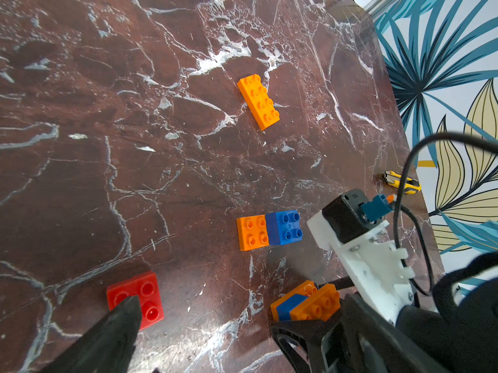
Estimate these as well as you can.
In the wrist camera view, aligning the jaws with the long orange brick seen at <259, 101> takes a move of 2.4 centimetres to the right and 5.8 centimetres up.
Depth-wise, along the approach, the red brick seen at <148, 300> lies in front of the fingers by 3.6 centimetres.
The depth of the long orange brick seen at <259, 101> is 26.5 centimetres.
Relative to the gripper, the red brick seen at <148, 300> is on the left.
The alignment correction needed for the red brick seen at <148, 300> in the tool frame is 6.5 centimetres to the left and 4.7 centimetres down.
